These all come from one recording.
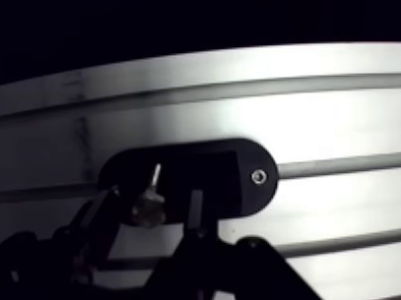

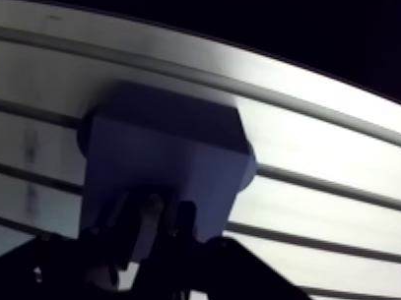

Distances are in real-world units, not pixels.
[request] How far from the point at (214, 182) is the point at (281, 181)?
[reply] They're about 0.095 meters apart.
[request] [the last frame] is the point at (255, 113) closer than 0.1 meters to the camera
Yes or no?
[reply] No
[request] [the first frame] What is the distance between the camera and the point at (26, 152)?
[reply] Close to 0.226 meters.
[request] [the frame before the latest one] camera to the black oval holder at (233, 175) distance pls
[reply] That's 0.206 meters.
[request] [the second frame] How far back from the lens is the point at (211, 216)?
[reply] Close to 0.185 meters.
